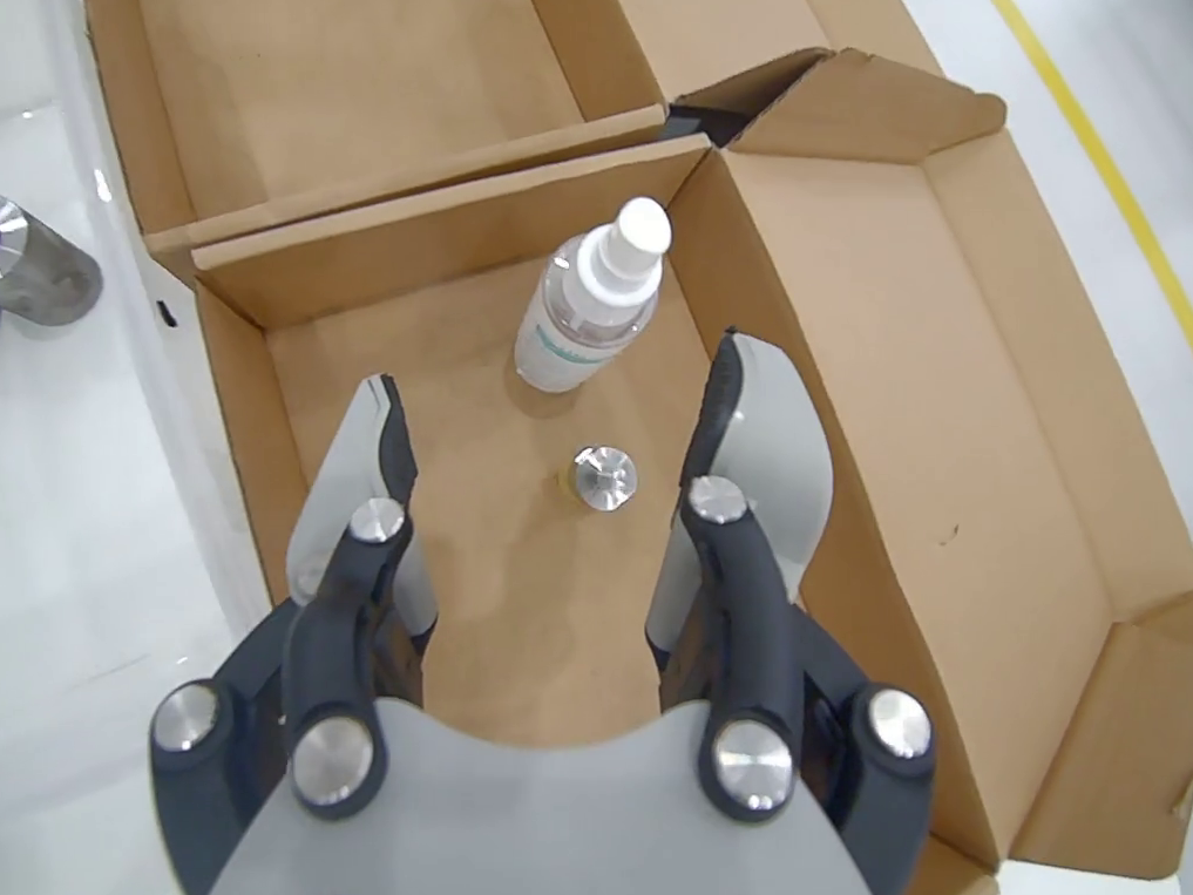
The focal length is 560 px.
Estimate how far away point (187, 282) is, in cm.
19.7
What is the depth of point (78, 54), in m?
0.175
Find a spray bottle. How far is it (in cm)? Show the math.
Position in the image: (592, 312)
Opposite edges: (552, 254), (635, 337)
Size in the image = sqrt((635 - 552)**2 + (337 - 254)**2) = 117 px
True size ~ 3.9 cm
Depth = focal length * true size / size in the image = 560 * 3.9 / 117 = 18.7 cm
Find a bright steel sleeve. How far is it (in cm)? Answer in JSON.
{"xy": [13, 262], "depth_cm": 20.0}
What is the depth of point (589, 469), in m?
0.262
